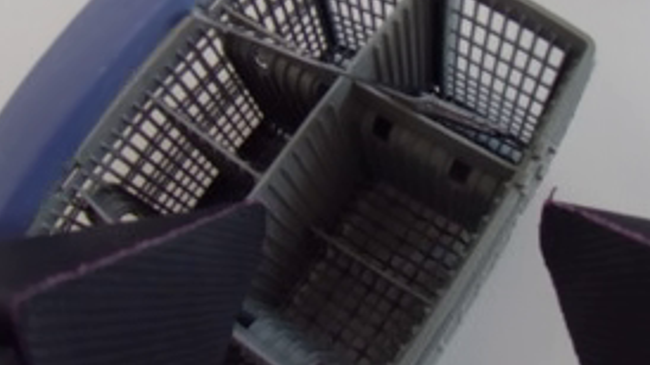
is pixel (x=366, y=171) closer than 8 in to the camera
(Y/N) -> N
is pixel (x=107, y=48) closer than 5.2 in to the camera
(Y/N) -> Y
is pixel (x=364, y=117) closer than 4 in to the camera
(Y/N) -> N
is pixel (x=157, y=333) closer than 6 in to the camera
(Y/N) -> Y
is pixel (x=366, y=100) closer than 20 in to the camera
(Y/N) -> Y
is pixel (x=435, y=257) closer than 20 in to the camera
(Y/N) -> Y
